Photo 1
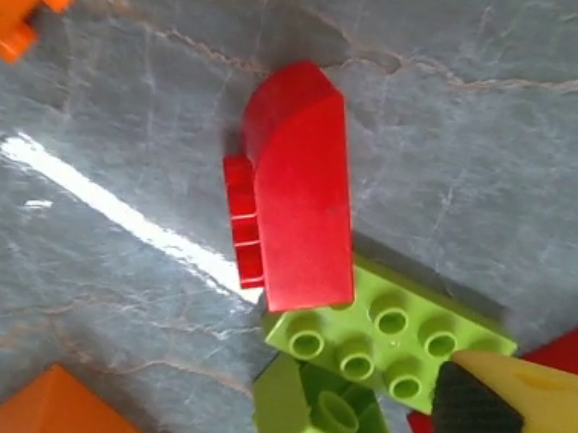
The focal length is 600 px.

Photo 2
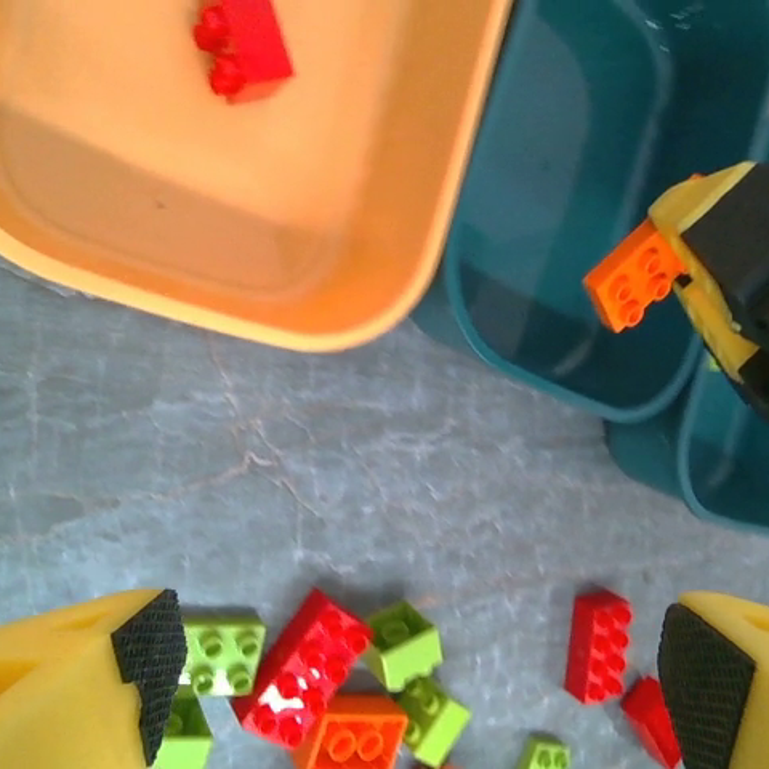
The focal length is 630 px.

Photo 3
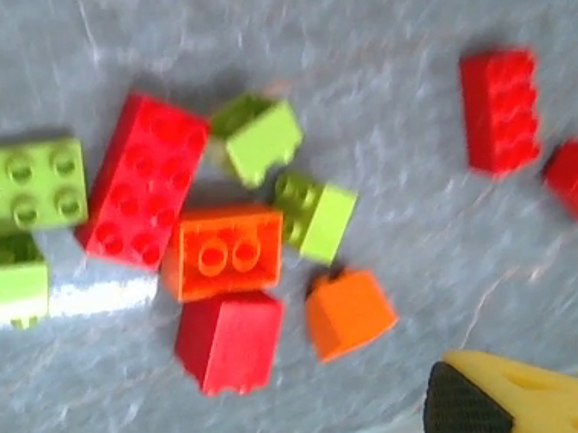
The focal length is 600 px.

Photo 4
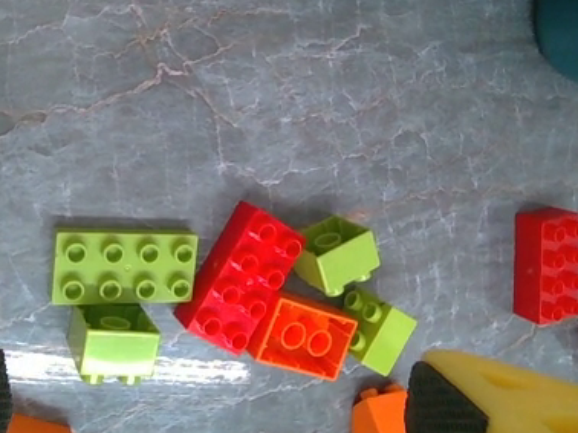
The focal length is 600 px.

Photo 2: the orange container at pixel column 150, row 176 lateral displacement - left: 10 cm
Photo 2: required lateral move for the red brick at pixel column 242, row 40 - left
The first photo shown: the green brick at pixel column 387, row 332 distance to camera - 16 cm
